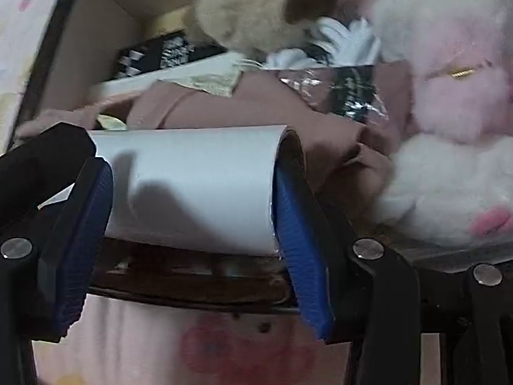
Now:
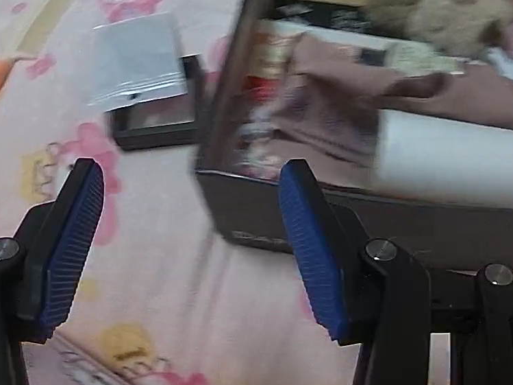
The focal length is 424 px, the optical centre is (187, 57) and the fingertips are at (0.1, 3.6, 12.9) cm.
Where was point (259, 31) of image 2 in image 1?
[89, 99]
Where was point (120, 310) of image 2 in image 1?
[61, 365]
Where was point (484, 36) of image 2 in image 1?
[295, 13]
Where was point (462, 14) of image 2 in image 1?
[249, 4]
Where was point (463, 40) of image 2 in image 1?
[264, 34]
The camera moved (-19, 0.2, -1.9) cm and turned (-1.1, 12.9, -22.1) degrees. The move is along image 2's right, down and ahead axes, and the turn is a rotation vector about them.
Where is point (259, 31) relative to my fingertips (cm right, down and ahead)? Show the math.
In image 1: (89, 99)
Lens distortion: small
Without the rotation = (89, 99) rotated by (1.1, -12.9, 22.1) degrees = (-25, 32)
Parallax in x = -25 - 259 = -284 px
Pixels from centre = -25 - 187 = -212 px
Depth = (focal length * move right - pixels from centre * move ahead) / parallax = (424 * (-19) - (-212) * (-1.9)) / (-284) = (-8056 - 402.8) / (-284) = -8458.8 / (-284) = 29.8 cm
Right of the camera = (x - centre x) * depth / focal length = (259 - 187) * 29.8 / 424 = 5.1 cm
Down from the camera = (y - centre y) * depth / focal length = (31 - 57) * 29.8 / 424 = -1.8 cm
From the fingertips = (right, down, depth) - fingertips = (5.1, -1.8, 29.8) - (0.1, 3.6, 12.9) = (5.0, -5.4, 16.9) cm
If I closed now, would that point be between the fingertips? no
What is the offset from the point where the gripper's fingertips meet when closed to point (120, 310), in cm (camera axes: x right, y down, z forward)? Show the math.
In image 1: (61, 365)
Lens distortion: too large to triangulate
Depth by eye: about 24.3 cm
Right of the camera: about -4.5 cm
Down from the camera: about 16.8 cm
From the fingertips = (right, down, depth) - fingertips = (-4.5, 16.8, 24.3) - (0.1, 3.6, 12.9) = (-4.6, 13.2, 11.4) cm
If I closed now, would that point be between the fingertips? no
